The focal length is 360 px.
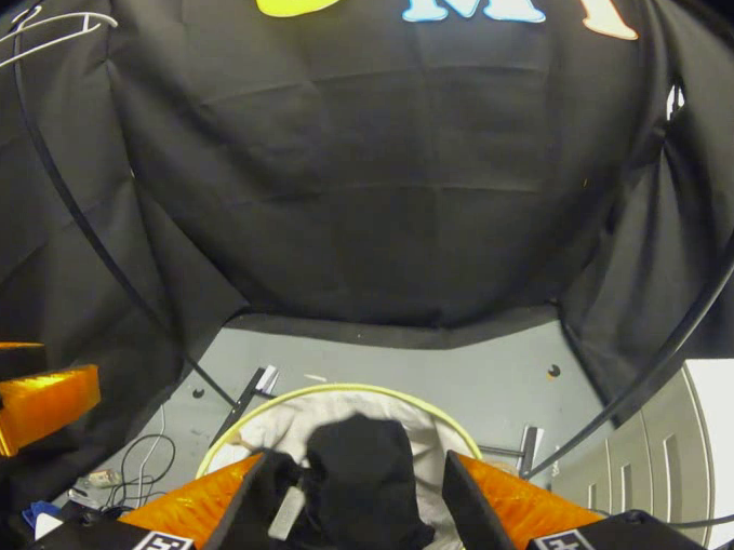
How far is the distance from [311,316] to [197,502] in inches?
43.12

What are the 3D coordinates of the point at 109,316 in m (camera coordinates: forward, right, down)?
(0.757, -0.710, 0.103)

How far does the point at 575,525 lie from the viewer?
0.06 meters

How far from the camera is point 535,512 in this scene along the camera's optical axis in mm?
76

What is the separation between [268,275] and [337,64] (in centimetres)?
73.9

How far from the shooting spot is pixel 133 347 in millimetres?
828

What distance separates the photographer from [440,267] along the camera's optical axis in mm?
969

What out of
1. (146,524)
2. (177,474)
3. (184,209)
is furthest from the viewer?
(184,209)

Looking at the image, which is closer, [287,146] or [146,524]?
[146,524]

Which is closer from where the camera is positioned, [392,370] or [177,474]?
[177,474]

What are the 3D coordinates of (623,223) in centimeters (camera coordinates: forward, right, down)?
(78.7, 73.3, -19.7)

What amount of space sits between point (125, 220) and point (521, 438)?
129.4 cm

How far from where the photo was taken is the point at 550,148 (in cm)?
71.4

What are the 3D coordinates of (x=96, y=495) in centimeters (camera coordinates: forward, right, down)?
(56.5, -80.5, 69.7)

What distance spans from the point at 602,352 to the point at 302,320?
1.02m

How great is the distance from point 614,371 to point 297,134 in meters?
1.16

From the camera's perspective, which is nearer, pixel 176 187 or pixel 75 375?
pixel 75 375

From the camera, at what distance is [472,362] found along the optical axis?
984 millimetres

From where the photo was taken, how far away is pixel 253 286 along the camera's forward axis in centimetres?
112.0

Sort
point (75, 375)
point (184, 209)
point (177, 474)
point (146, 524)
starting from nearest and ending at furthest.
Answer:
point (146, 524) → point (75, 375) → point (177, 474) → point (184, 209)

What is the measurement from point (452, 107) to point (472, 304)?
0.67 m

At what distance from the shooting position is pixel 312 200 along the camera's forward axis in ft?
2.91

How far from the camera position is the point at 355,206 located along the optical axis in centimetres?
88.3
